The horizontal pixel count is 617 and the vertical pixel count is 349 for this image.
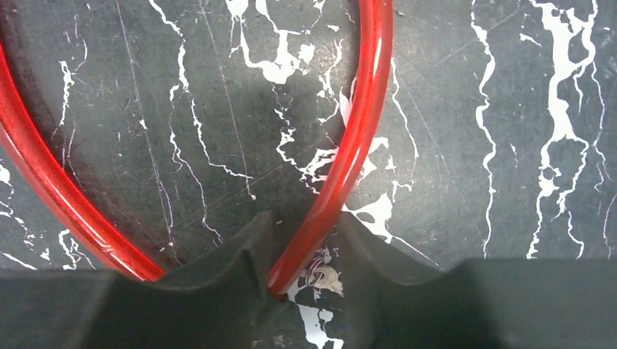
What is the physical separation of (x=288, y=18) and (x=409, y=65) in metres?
0.057

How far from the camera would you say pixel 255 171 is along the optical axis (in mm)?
148

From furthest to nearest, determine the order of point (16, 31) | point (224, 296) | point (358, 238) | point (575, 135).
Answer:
1. point (575, 135)
2. point (16, 31)
3. point (358, 238)
4. point (224, 296)

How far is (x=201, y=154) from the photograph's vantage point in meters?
0.145

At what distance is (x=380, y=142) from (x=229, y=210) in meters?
0.079

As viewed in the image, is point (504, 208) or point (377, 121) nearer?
point (377, 121)

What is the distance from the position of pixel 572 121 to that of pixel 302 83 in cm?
13.2

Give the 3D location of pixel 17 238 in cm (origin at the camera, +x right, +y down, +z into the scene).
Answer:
(-14.0, 2.9, 15.0)

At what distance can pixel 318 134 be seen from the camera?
0.146 m

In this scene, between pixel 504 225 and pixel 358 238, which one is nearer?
pixel 358 238

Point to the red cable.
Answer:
(356,145)

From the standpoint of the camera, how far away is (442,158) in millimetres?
152

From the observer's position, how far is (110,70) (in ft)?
0.439

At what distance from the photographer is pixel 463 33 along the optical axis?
13.8 centimetres

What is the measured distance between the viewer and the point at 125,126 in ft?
0.459

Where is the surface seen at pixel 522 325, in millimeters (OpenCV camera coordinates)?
(21, 14, 30)

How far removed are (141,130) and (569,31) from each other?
197 mm

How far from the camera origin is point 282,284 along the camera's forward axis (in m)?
0.153
